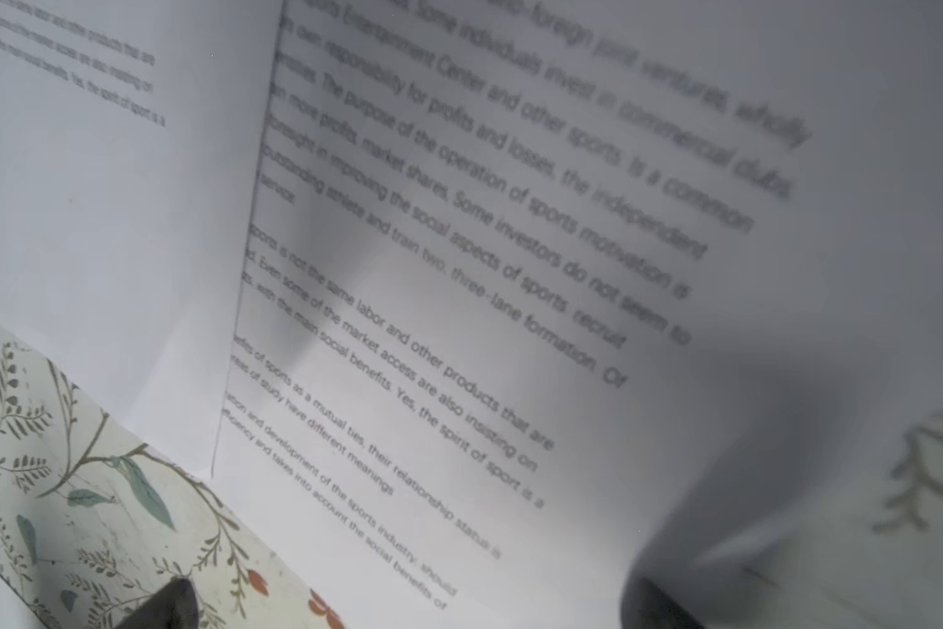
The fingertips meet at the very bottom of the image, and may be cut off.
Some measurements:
Am I, at my fingertips, closer than 40 cm to the sheet seen at column 75, row 110? True or false? True
